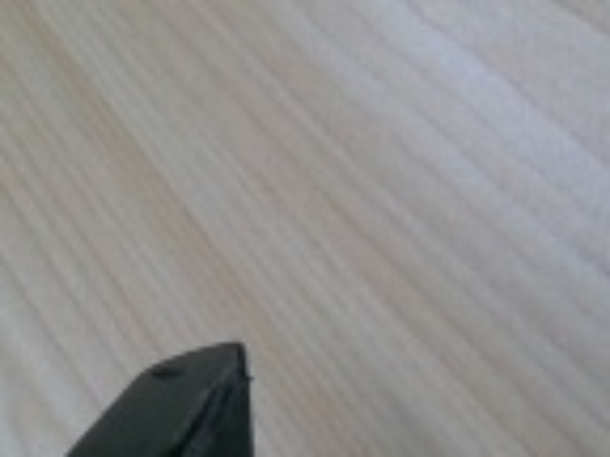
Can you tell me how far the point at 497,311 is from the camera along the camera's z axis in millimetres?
143

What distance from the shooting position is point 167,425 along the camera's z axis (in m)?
0.080

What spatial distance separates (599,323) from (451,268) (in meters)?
0.025

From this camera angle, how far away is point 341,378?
14.4 centimetres

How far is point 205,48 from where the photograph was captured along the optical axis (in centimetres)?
17.6

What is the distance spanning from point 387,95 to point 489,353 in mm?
51

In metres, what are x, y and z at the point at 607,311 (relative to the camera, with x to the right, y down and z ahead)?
(0.048, 0.013, 0.140)

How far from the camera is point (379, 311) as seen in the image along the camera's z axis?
0.147 metres

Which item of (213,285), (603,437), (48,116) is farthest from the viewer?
(48,116)

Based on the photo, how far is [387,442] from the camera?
0.138 metres

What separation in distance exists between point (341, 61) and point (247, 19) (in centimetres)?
2.0

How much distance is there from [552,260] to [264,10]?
0.072 m

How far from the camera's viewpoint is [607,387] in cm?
13.4

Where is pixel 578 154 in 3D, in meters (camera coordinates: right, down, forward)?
(0.046, -0.013, 0.152)

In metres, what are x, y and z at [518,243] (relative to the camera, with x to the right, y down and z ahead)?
(0.035, 0.002, 0.148)

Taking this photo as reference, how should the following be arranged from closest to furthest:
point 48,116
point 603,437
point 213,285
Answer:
1. point 603,437
2. point 213,285
3. point 48,116

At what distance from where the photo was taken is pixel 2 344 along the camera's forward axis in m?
0.158

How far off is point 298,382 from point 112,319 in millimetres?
33

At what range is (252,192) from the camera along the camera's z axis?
0.161 meters

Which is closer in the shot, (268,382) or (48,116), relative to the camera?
(268,382)

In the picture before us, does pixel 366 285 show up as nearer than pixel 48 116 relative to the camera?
Yes

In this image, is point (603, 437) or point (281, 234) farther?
point (281, 234)

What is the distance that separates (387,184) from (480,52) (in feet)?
0.099
